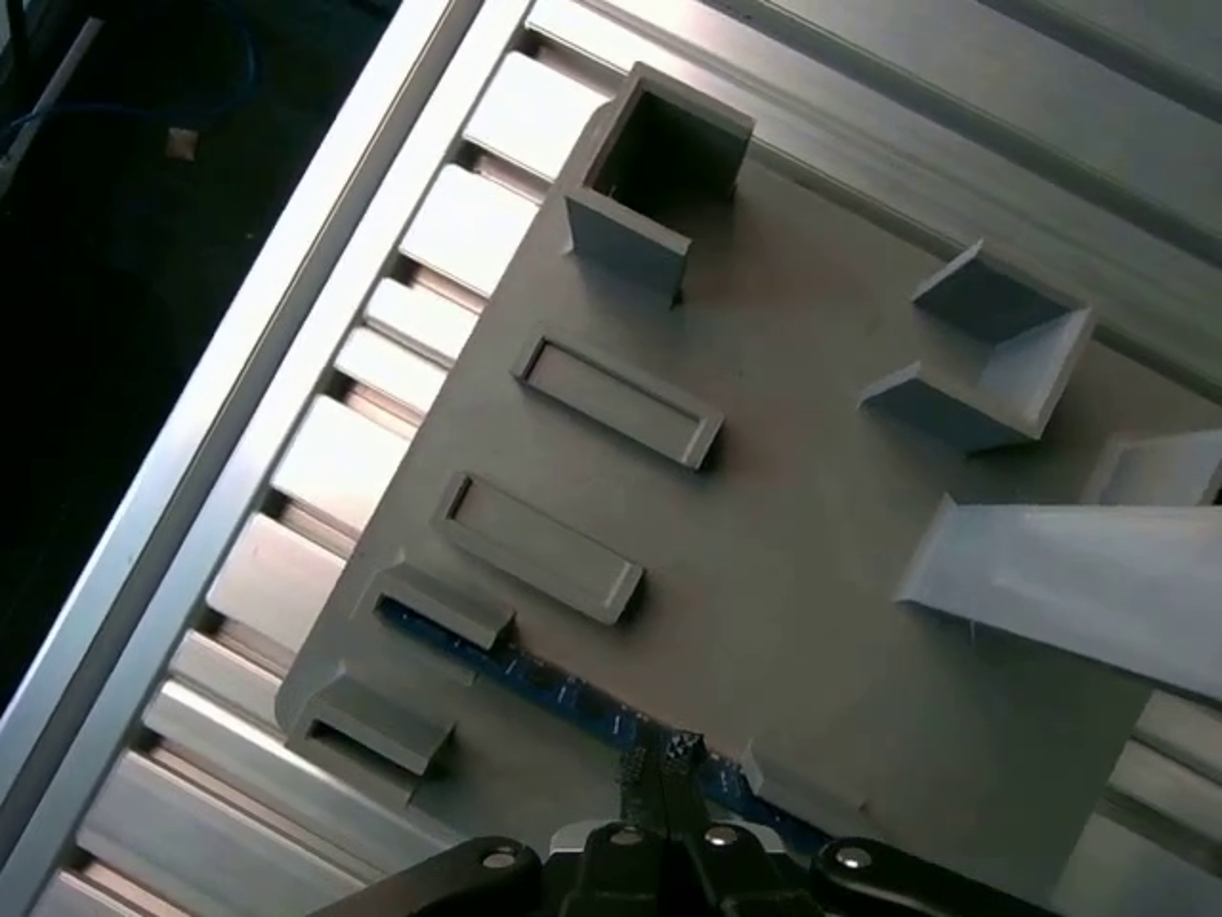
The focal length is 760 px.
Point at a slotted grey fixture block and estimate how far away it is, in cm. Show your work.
Location: (673, 148)
Edge pixels: (607, 265), (697, 92)
Size in pixels = sqrt((697 - 607)^2 + (265 - 92)^2) = 195 px
Real size: about 4.9 cm
Depth = focal length * real size / size in pixels = 760 * 4.9 / 195 = 19.1 cm
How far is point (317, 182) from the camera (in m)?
0.226
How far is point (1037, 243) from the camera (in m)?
0.222
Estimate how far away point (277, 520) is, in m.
0.226
